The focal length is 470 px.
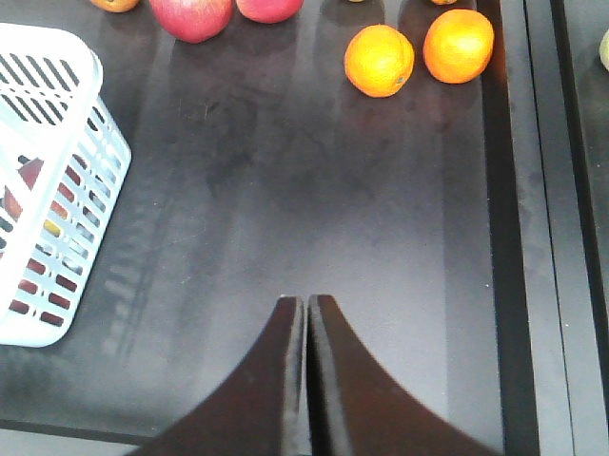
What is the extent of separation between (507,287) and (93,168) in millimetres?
393

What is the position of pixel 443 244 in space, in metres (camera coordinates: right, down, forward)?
(0.142, 0.030, 0.473)

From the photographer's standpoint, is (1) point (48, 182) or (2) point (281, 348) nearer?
(2) point (281, 348)

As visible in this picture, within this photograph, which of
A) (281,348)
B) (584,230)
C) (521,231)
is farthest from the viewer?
(584,230)

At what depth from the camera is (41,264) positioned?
1.300 feet

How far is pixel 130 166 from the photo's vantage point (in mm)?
524

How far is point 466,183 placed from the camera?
1.631 ft

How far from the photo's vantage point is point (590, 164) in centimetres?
49.8

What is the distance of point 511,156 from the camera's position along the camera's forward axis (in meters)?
0.44

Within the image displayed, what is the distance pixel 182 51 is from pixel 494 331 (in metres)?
0.47

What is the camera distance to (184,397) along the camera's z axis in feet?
1.41

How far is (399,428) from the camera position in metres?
0.07

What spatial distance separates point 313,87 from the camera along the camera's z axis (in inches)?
21.95

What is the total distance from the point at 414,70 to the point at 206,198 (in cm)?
28.3

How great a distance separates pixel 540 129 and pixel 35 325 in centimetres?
48.0

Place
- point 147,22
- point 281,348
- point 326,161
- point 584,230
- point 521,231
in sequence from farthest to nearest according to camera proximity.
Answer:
point 147,22 → point 326,161 → point 584,230 → point 521,231 → point 281,348

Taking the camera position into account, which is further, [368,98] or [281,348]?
[368,98]

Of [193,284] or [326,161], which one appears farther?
[326,161]

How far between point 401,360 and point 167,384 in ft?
0.70

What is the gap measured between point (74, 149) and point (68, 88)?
0.442 feet

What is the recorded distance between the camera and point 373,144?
0.52 m

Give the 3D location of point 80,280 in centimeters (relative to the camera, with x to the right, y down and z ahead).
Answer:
(-21.3, 6.4, 45.9)

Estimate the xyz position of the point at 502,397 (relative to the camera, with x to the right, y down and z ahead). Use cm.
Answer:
(17.4, 15.9, 41.3)
